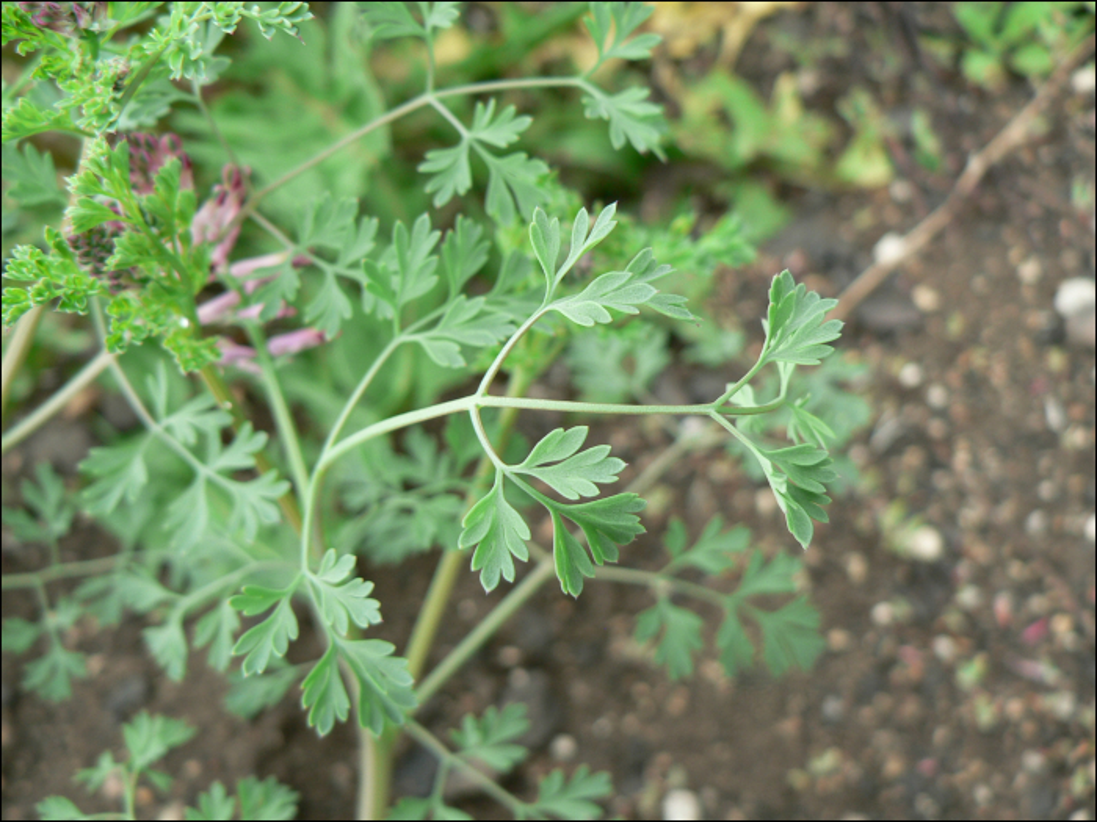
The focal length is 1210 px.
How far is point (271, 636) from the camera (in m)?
0.118
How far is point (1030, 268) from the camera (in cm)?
19.2
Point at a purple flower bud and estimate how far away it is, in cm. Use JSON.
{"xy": [221, 215], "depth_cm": 13.2}
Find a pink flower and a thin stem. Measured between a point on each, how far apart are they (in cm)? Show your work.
Pink flower: pixel (271, 345), depth ≈ 14.3 cm
Thin stem: pixel (279, 409), depth ≈ 13.7 cm
Offset in the image plane ≈ 0.8 cm
Depth offset = 14.3 - 13.7 = 0.6 cm
Distance = √(offset in the image plane² + depth offset²) = √(0.8² + 0.6²) = 1.0 cm
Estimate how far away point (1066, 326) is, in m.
0.185
